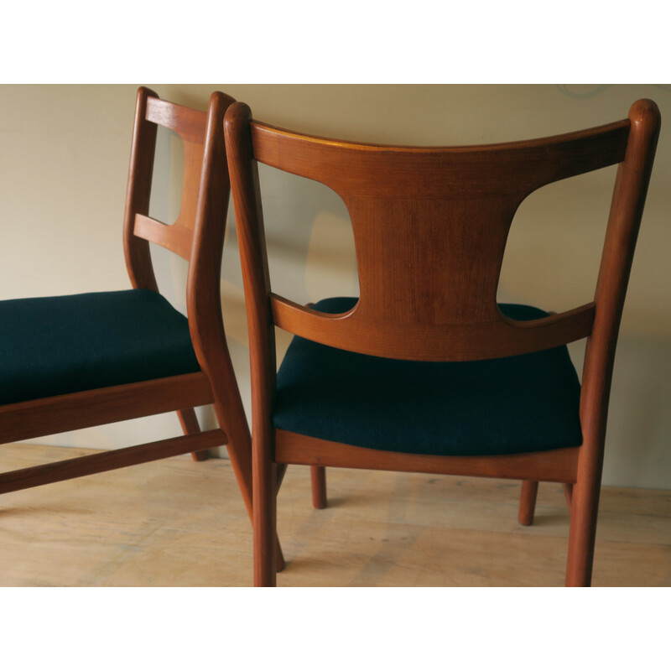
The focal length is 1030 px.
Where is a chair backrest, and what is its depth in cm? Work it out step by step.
Position in the image: (436, 231)
Edges: (241, 245), (637, 221)
Size in pixels = sqrt((637 - 241)^2 + (245 - 221)^2) = 397 px
Actual size: about 45.3 cm
Distance = focal length * actual size / size in pixels = 1030 * 45.3 / 397 = 117.5 cm
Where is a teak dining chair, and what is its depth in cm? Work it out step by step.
Position in the image: (436, 318)
Edges: (255, 502), (654, 103)
Size in pixels = sqrt((654 - 255)^2 + (502 - 103)^2) = 564 px
Actual size: about 68.8 cm
Distance = focal length * actual size / size in pixels = 1030 * 68.8 / 564 = 125.6 cm
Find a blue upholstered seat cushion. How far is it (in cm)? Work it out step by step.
Position in the image: (429, 398)
Edges: (278, 391), (578, 403)
Size in pixels = sqrt((578 - 278)^2 + (403 - 391)^2) = 300 px
Actual size: about 39.7 cm
Distance = focal length * actual size / size in pixels = 1030 * 39.7 / 300 = 136.3 cm
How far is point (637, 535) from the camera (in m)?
1.781
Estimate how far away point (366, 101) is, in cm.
173.6
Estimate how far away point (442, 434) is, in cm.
131.5
